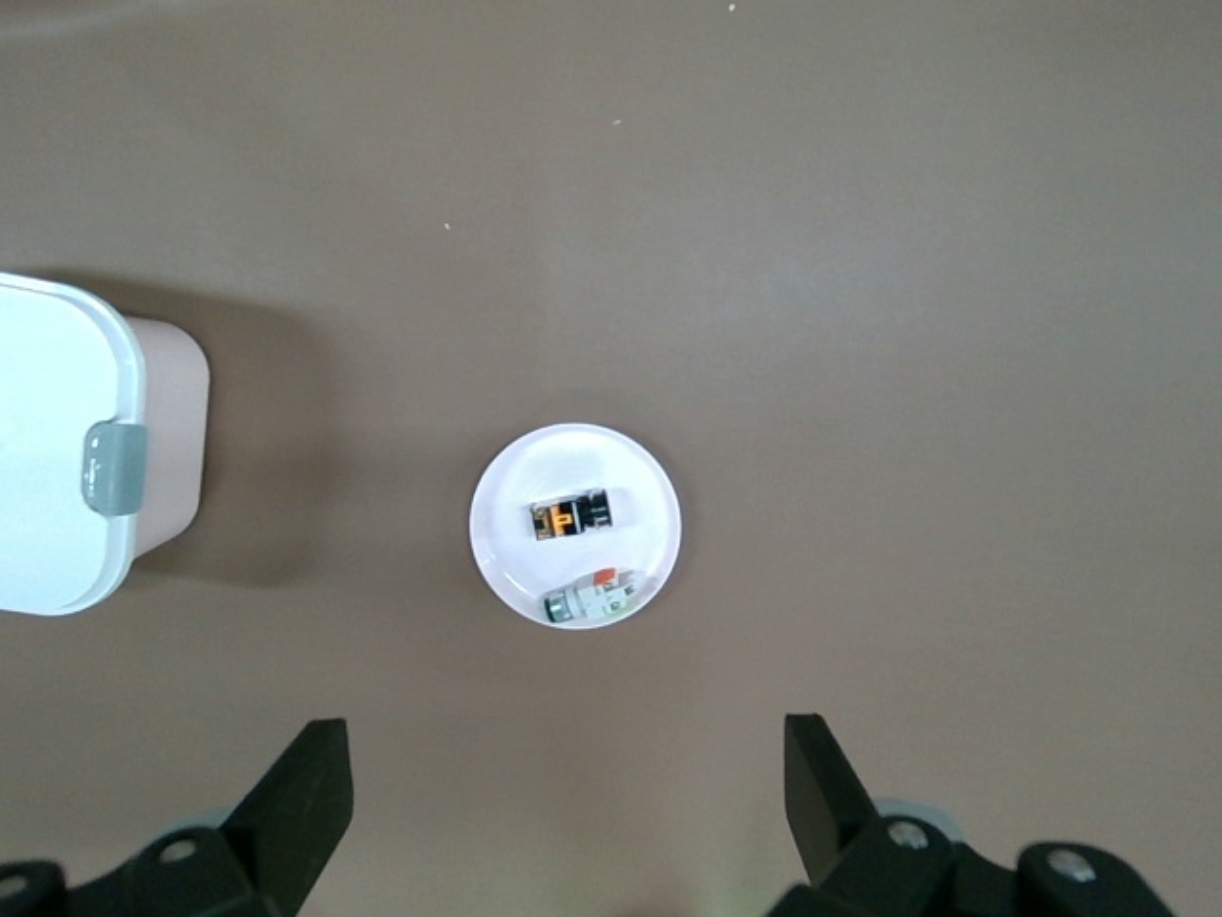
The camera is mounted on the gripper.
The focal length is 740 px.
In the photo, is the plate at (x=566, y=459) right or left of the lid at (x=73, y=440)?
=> right
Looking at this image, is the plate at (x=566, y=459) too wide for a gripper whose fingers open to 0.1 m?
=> yes
